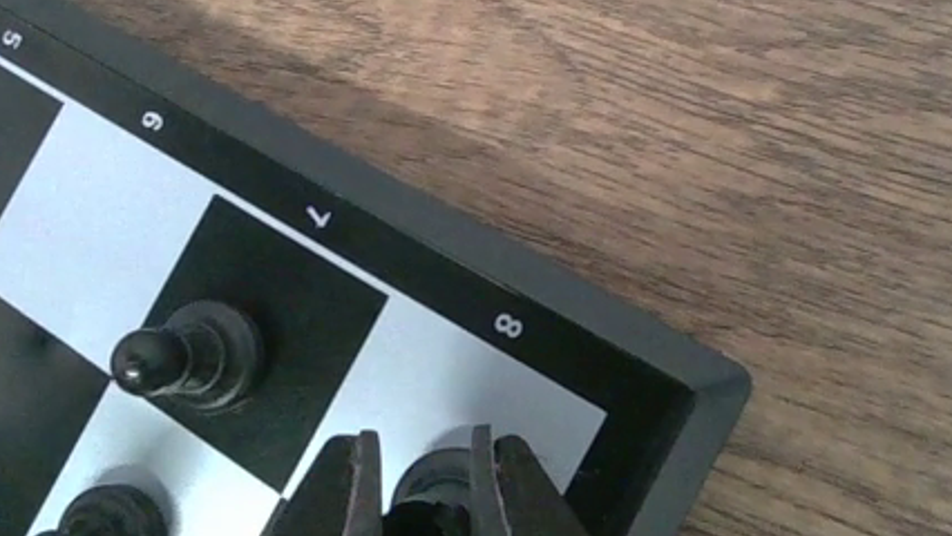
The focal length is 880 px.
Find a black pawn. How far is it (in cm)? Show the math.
Location: (202, 358)
Edges: (188, 304), (188, 405)
Apparent span = 405 - 304 = 101 px
Actual span: about 1.4 cm
Distance = focal length * actual span / apparent span = 880 * 1.4 / 101 = 12.2 cm
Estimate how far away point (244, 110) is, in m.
0.13
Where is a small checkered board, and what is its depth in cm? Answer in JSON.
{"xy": [14, 184], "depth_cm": 14.1}
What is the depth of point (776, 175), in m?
0.13
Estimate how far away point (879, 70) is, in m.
0.13
